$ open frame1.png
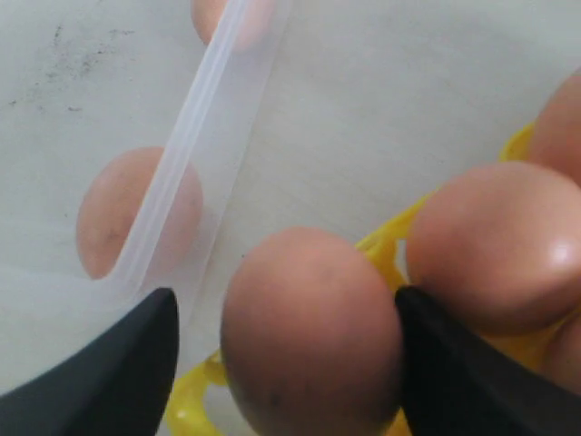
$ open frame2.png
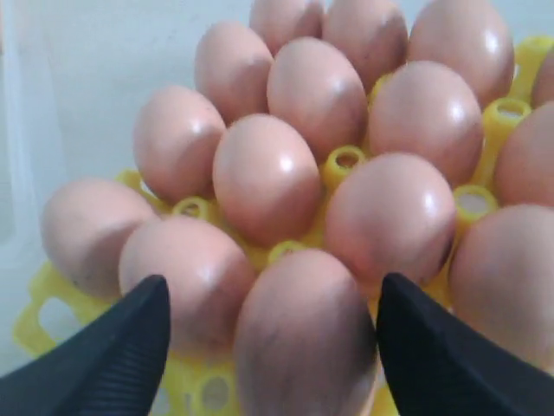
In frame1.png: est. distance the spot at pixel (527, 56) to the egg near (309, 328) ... 190 millimeters
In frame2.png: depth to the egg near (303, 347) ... 106 millimeters
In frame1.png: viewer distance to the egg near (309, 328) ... 91 millimeters
